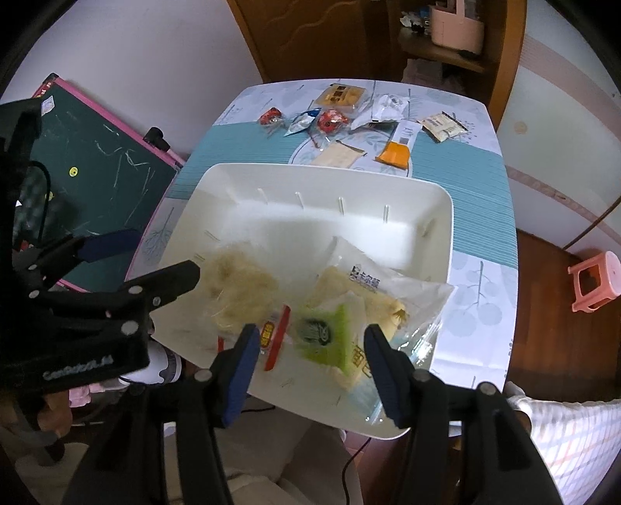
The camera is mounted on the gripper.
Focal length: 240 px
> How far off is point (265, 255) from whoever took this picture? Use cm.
About 32.7 cm.
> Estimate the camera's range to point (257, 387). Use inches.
I'd estimate 8.2 in.
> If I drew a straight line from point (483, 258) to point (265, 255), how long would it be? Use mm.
Just about 302 mm.
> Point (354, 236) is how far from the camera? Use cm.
Point (354, 236) sits about 30.6 cm away.
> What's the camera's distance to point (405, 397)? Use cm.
About 6.5 cm.
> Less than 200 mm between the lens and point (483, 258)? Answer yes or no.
No.
